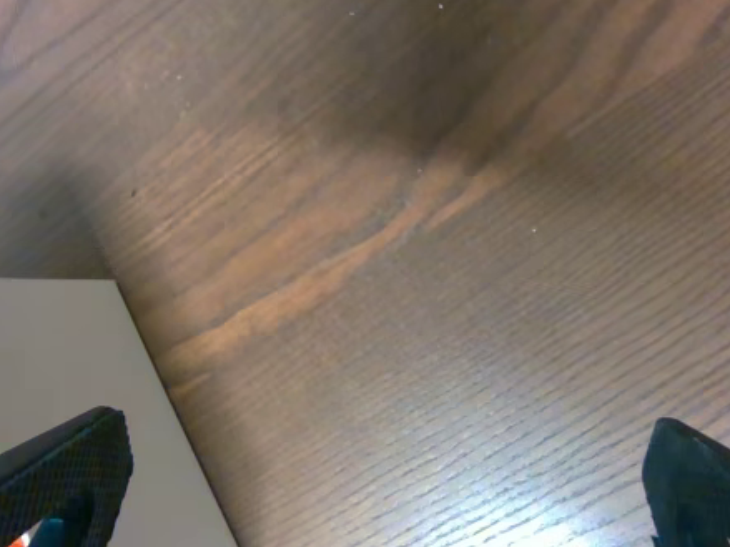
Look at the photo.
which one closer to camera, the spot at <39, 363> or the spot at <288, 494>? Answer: spot at <39, 363>
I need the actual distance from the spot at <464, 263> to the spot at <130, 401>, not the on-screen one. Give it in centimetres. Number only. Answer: 17.5
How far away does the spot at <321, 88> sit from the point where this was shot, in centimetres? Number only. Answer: 27.6
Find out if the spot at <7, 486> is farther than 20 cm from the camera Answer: No.
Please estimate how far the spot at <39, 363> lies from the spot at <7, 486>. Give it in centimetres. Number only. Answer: 18.7
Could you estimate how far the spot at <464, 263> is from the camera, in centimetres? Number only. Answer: 25.1
